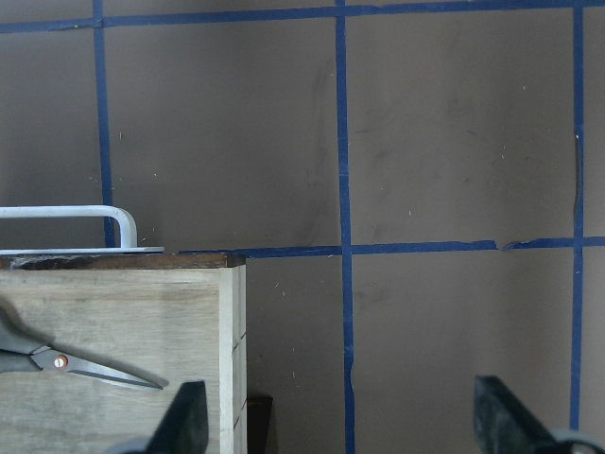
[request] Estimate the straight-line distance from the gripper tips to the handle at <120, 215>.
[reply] Approx. 8.5 in.
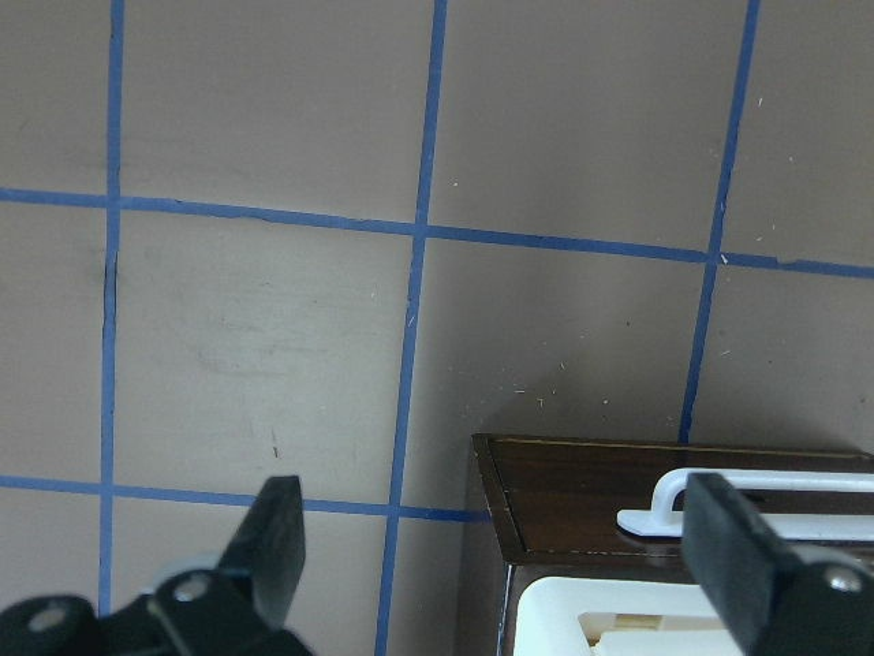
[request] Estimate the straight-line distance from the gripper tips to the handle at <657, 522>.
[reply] Approx. 9.9 in.
